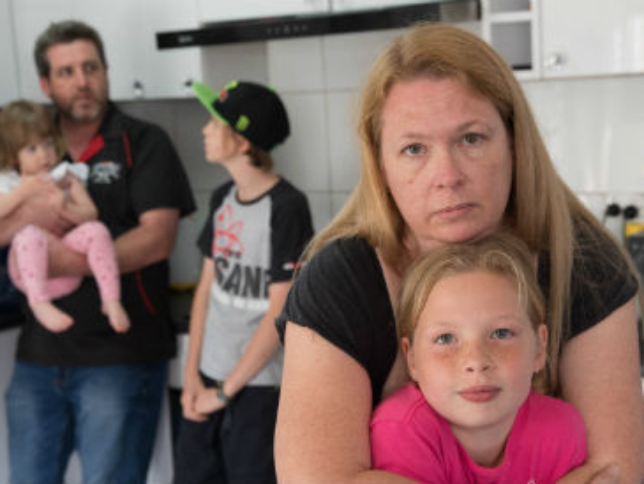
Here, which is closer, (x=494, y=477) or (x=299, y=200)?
(x=494, y=477)

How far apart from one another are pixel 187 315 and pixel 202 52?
787mm

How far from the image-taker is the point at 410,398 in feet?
4.26

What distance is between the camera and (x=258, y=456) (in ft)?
8.75

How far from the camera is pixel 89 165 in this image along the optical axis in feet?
9.95

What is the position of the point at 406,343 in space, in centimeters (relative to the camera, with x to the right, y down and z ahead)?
(10, 12, 133)

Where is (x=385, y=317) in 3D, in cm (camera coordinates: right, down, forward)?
(7, 9, 131)

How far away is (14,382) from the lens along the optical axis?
3.06 meters

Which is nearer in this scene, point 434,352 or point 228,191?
point 434,352

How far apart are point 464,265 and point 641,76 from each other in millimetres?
1912

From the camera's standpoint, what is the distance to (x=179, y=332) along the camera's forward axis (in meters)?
3.25

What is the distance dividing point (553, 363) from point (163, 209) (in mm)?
1801

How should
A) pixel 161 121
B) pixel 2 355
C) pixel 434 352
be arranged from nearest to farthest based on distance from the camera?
pixel 434 352 → pixel 2 355 → pixel 161 121

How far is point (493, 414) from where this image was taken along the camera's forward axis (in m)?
1.28

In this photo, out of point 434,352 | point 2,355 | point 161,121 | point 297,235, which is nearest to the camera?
point 434,352

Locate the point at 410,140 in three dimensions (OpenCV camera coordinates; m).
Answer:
(0.10, -0.12, 1.29)

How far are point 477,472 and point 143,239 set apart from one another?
1800mm

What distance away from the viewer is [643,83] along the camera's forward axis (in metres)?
3.02

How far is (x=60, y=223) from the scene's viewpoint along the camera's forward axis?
9.87 feet

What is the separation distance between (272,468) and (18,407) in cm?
80

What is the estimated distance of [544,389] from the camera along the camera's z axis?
1396 millimetres

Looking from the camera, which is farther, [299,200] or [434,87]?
[299,200]

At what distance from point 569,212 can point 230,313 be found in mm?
1440
